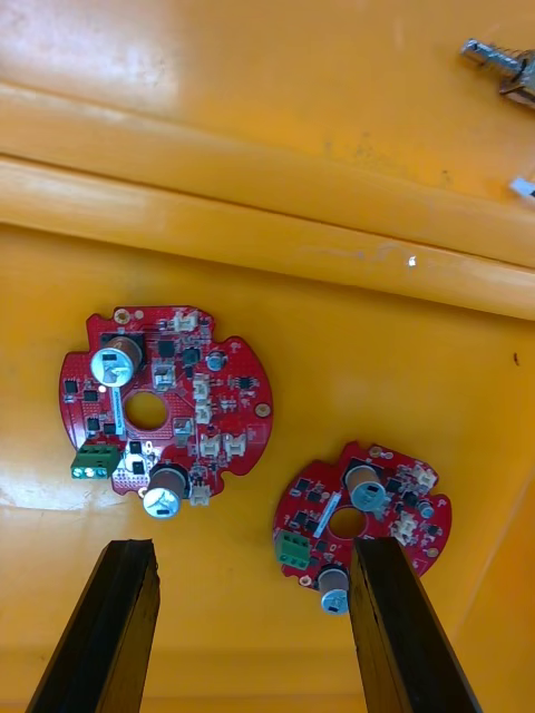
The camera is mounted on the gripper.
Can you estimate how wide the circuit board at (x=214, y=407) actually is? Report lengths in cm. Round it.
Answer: about 9 cm
